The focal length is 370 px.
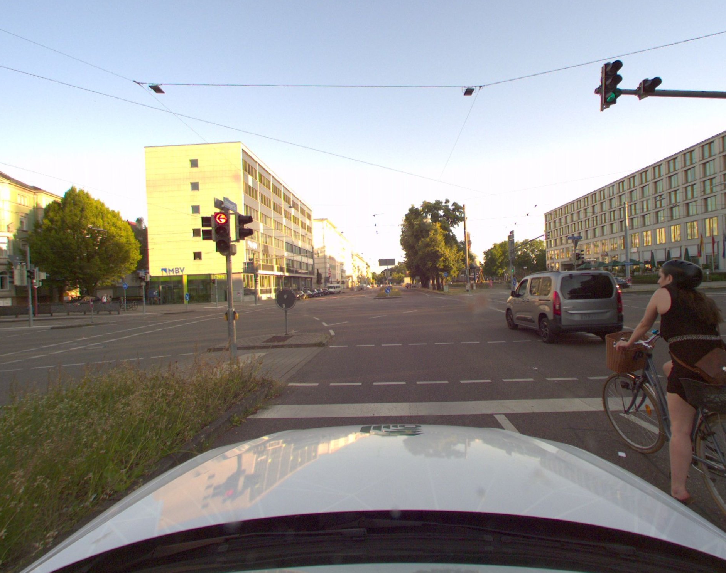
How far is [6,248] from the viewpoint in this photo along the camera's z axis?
48.8 m

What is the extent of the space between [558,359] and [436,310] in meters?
12.8

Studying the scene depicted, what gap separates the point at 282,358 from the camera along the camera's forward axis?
8346 mm

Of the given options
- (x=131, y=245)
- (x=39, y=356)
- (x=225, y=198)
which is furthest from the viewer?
(x=131, y=245)

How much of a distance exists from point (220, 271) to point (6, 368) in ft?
152

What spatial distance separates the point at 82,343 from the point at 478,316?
1556 centimetres

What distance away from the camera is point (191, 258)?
55244 mm

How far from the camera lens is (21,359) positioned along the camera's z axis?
38.6 ft

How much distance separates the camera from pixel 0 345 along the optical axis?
50.5 ft

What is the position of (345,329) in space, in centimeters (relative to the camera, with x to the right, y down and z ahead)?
(-57, 154, 1364)

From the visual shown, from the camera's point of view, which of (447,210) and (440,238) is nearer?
(440,238)

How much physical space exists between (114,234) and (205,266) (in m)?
11.5

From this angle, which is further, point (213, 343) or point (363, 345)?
point (213, 343)

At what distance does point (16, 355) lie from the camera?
12.8 meters

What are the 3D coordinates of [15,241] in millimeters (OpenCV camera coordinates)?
(-43826, -5703, 50444)

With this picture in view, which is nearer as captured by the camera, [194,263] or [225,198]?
[225,198]

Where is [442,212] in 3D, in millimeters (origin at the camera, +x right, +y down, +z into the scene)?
(14287, -12940, 65009)

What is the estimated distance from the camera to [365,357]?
820 centimetres

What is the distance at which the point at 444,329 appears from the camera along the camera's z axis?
496 inches

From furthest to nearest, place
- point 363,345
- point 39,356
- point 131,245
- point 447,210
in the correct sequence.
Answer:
point 447,210 > point 131,245 > point 39,356 > point 363,345

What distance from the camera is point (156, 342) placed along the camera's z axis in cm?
1333

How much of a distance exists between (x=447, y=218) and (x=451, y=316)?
2126 inches

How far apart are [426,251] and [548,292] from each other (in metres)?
50.4
